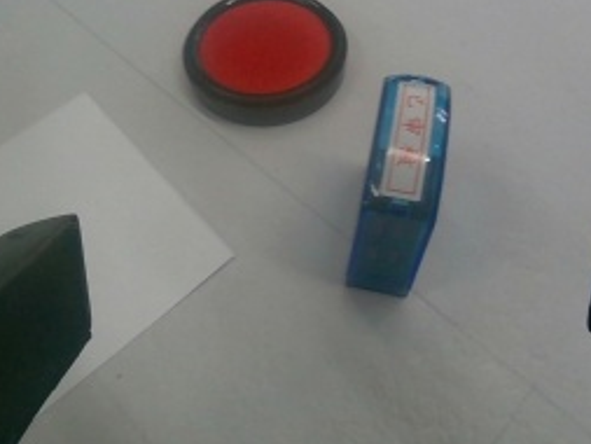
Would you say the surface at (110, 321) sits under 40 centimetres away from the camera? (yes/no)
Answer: yes
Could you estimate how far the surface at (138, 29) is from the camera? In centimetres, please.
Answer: approx. 23.5 centimetres
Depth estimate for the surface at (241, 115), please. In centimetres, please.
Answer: approx. 20.0 centimetres
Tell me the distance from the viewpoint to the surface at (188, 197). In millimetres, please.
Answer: approx. 192 millimetres
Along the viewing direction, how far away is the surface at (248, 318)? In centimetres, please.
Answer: approx. 17.0 centimetres
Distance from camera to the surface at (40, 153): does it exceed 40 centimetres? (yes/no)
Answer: no
